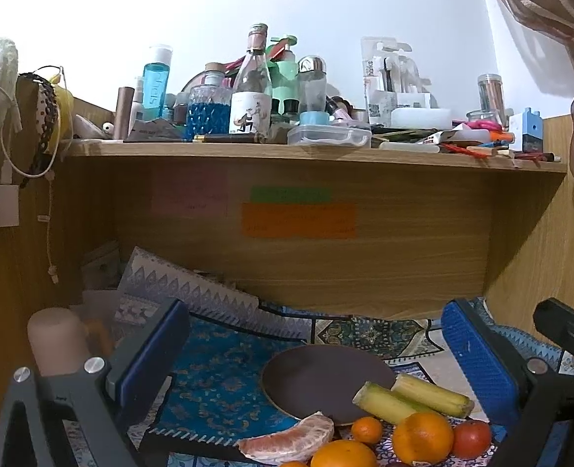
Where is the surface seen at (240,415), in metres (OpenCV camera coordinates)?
(-0.067, 0.239, 0.346)

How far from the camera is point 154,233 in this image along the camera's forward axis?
1.774 feet

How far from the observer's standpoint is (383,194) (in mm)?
539

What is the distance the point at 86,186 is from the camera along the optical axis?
421mm

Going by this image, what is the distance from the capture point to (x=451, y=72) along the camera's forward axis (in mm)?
511

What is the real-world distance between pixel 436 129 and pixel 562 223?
284 millimetres

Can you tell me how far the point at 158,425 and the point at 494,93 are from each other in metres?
0.762

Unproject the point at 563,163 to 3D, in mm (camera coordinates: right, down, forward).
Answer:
(438, -104, 324)

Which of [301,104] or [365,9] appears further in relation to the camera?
[365,9]

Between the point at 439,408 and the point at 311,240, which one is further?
the point at 311,240

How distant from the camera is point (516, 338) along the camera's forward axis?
438 millimetres

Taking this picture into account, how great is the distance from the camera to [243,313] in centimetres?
46.7

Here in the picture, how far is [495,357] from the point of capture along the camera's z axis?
67 millimetres

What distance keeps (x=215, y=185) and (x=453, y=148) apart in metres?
0.392

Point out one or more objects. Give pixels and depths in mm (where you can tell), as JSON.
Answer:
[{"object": "pale cylinder", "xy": [56, 339]}, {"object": "dark brown plate", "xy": [321, 377], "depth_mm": 429}, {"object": "peeled citrus segment", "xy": [288, 439], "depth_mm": 276}, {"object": "red tomato", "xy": [472, 439], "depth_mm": 221}, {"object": "wooden shelf", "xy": [316, 152], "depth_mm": 313}]

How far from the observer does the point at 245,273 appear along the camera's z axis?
559mm

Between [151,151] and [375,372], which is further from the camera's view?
[375,372]

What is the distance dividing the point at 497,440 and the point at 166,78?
2.207 ft
